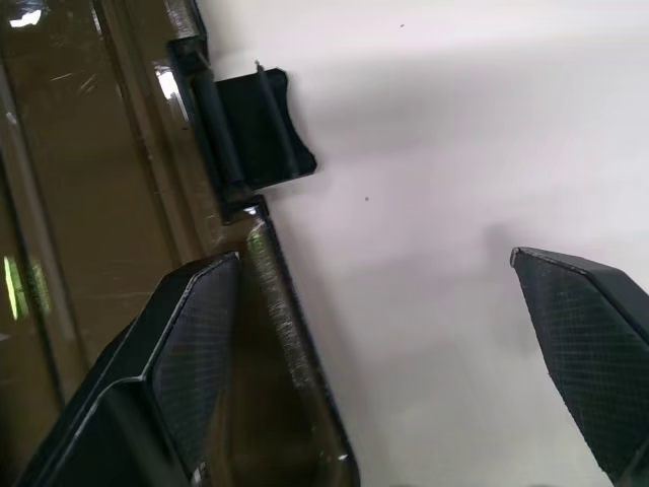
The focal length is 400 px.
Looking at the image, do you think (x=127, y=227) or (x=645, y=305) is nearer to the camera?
(x=645, y=305)

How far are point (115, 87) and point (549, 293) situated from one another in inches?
4.71

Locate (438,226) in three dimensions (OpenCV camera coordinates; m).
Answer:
(0.036, -0.005, 0.121)

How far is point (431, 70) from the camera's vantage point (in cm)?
13.4

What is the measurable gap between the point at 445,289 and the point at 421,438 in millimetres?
41

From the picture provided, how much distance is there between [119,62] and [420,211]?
95 mm

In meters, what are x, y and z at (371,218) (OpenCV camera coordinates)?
(0.015, -0.007, 0.118)

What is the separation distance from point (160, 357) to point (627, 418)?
0.075m

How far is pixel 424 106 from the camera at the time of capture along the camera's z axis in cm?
13.0

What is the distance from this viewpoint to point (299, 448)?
9.5cm

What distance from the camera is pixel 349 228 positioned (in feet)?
0.379

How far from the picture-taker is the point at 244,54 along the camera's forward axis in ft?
0.391

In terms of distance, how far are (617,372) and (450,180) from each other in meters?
0.073

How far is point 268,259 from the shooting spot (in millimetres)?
104

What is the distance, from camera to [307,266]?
110 millimetres

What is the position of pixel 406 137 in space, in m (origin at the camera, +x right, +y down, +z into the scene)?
(0.027, -0.033, 0.126)

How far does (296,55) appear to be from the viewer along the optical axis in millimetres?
124

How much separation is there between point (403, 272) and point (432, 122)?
51 mm

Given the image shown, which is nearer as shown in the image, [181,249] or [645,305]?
[645,305]

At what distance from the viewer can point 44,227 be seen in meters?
0.098

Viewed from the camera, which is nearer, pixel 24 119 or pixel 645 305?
pixel 645 305
